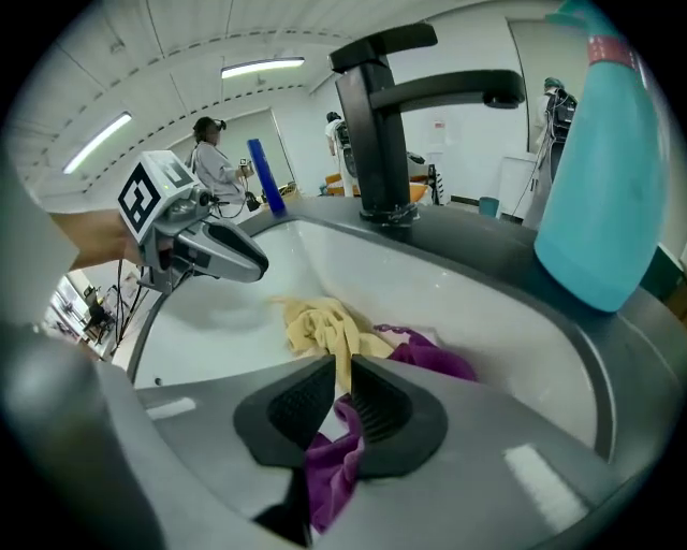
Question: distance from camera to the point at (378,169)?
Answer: 0.15 meters

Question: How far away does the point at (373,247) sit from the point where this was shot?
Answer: 0.17 meters

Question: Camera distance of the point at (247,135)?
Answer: 2.76 meters

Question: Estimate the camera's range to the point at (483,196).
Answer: 1.76 meters

